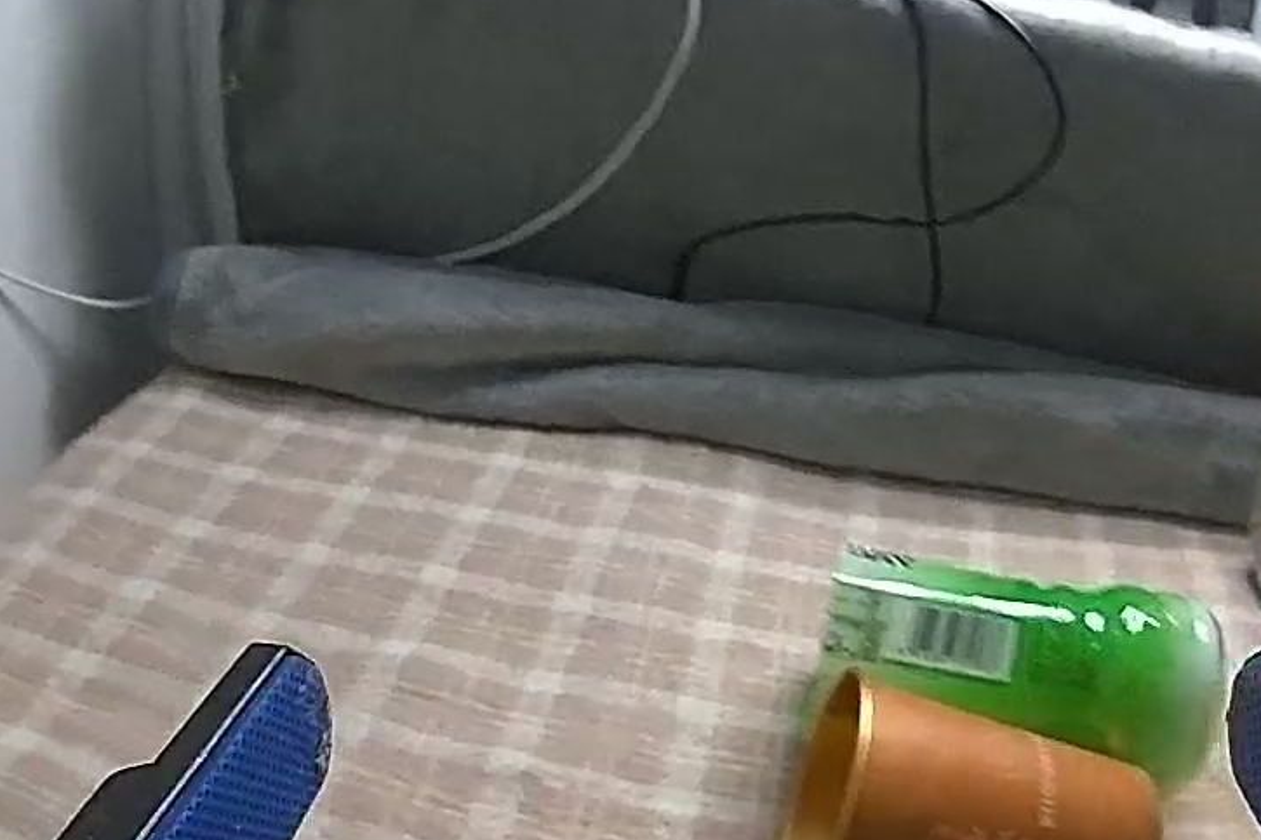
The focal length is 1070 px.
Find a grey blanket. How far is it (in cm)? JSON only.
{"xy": [804, 369], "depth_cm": 44.6}
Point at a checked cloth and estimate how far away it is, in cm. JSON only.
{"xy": [456, 578], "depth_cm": 34.4}
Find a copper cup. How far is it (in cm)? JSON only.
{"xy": [969, 839], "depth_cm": 21.6}
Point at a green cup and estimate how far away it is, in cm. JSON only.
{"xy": [1030, 647], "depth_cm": 27.7}
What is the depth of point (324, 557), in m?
0.339
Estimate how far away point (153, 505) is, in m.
0.342
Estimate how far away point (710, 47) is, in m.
0.419
